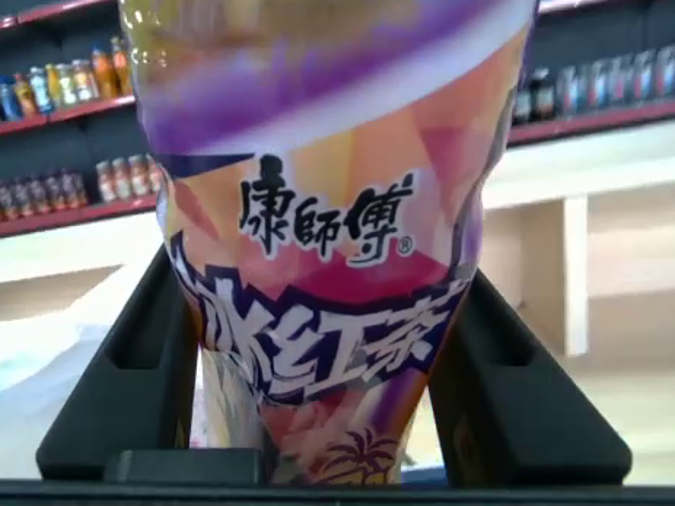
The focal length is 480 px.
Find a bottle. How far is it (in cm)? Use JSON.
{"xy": [105, 75], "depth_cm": 175.0}
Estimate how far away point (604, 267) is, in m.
0.525
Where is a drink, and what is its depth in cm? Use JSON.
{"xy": [322, 226], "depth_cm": 6.6}
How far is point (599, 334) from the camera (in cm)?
47.8
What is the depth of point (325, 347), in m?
0.078
